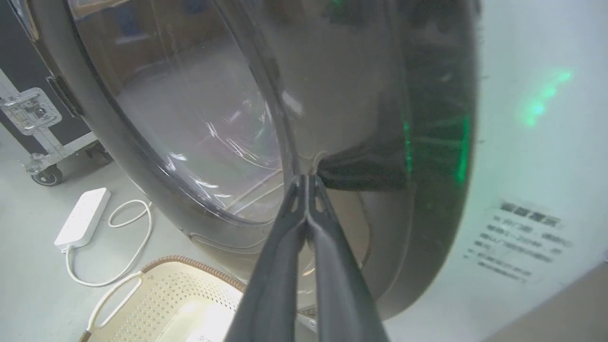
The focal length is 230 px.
Between pixel <450, 291> and pixel <475, 180>, which is at greater depth? Tell me briefly.
The farther one is pixel <450, 291>.

pixel <142, 209> vs pixel <86, 159>, which is further away
Tell me briefly.
Pixel <86, 159>, I'd say.

Say the depth of pixel <71, 96>. Tell me briefly.
It's 12.3 in away.

Depth estimate for pixel <138, 147>, please. Tell me briefly.
The depth is 13.4 in.

Measure the straight-line distance from pixel <71, 96> to pixel <450, 291>. Tell me briefly.
Roughly 19.1 in in a straight line.

Checking: how far is pixel <86, 159> from pixel <142, 209>? Tell me briefly.
My estimate is 22.7 in.

